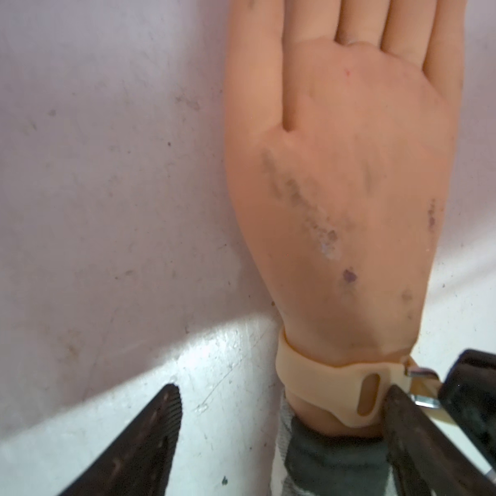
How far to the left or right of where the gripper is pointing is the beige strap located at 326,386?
right: 1.8 cm
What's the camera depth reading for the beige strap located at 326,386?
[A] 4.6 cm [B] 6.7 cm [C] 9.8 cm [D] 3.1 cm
[C]
